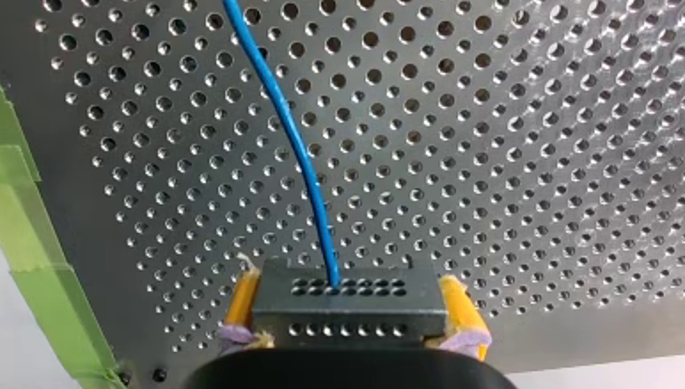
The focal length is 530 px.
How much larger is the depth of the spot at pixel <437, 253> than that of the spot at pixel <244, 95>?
2.6 inches

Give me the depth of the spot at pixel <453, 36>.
11.2 inches

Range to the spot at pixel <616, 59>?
11.5 inches

